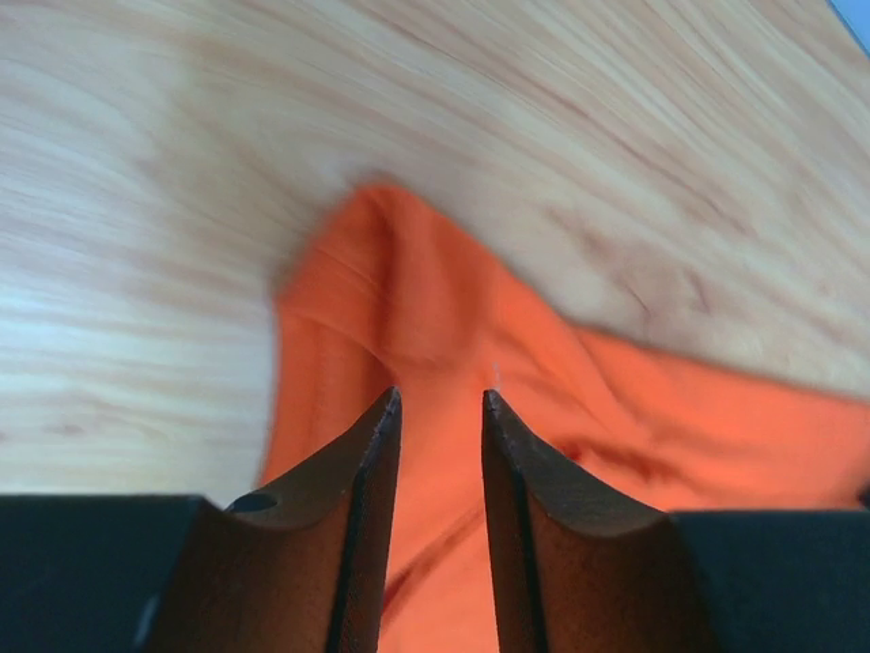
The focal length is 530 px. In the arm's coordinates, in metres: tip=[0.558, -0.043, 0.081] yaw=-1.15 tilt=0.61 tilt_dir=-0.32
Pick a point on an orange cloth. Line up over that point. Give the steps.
Orange cloth: pixel (397, 299)
Where the gripper would land: (371, 323)
Error right in the picture ≈ 0.010 m
Error up in the picture ≈ 0.008 m
Picture right, in the arm's axes = (cos(yaw), sin(yaw)) = (cos(-1.15), sin(-1.15)) = (0.408, -0.913)
Picture up, in the arm's axes = (-sin(yaw), cos(yaw)) = (0.913, 0.408)
Move = error right × picture right + error up × picture up = 0.010 × (0.408, -0.913) + 0.008 × (0.913, 0.408) = (0.011, -0.006) m
Goal = tip + move = (0.558, -0.043) + (0.011, -0.006) = (0.569, -0.049) m
Distance to move = √(0.011² + (-0.006)²) = 0.013 m
Lined up before moving (within 0.02 m)? 0.013 < 0.02, so yes
